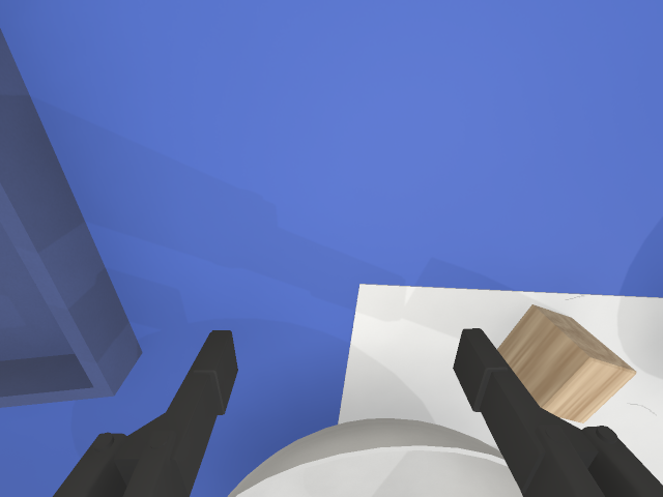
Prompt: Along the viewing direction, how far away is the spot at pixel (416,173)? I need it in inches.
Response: Roughly 4.8 inches from the viewpoint.

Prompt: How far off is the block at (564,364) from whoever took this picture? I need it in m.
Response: Its depth is about 0.128 meters.

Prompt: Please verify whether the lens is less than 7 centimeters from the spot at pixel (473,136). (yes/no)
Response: No.

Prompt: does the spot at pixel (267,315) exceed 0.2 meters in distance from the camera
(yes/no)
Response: No.

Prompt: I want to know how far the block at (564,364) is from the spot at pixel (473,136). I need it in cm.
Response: Roughly 10.0 centimeters.

